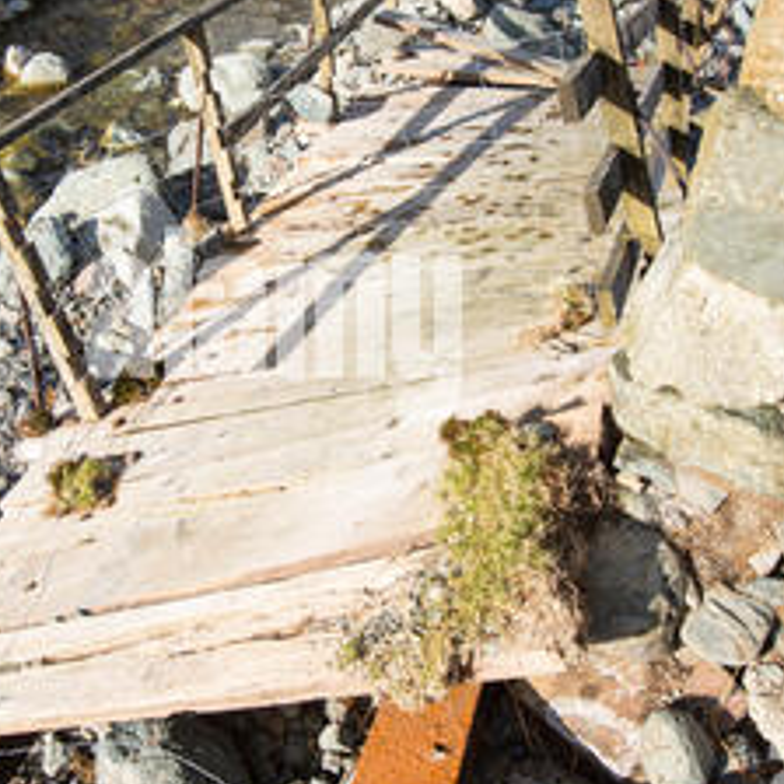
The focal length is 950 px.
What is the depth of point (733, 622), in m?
3.229
